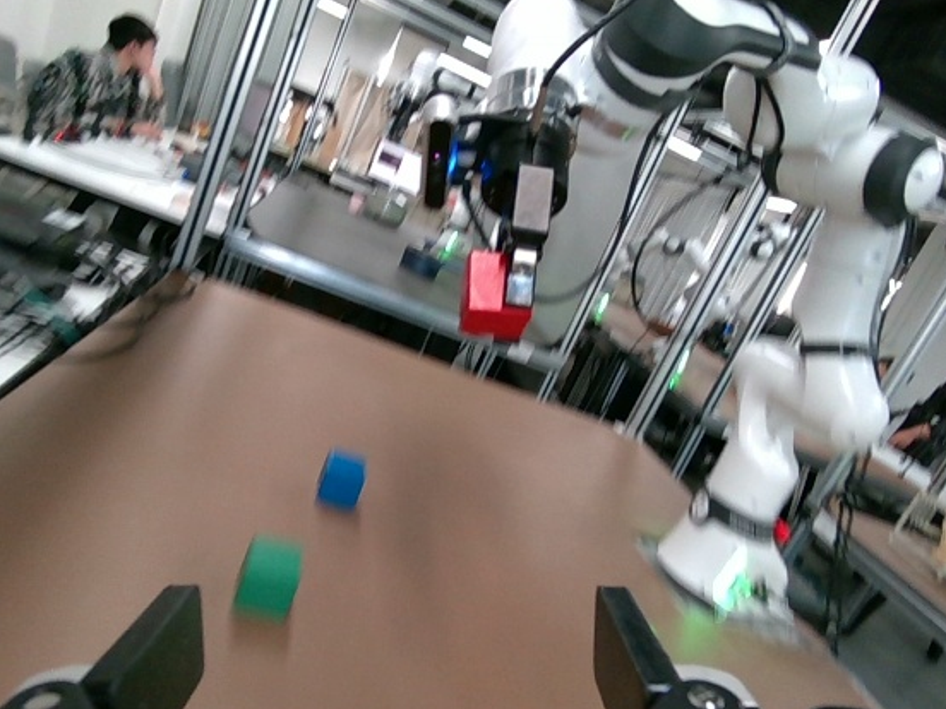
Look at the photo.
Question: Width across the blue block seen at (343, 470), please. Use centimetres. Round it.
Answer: Roughly 5 cm.

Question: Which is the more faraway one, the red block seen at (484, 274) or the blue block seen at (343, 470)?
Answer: The blue block.

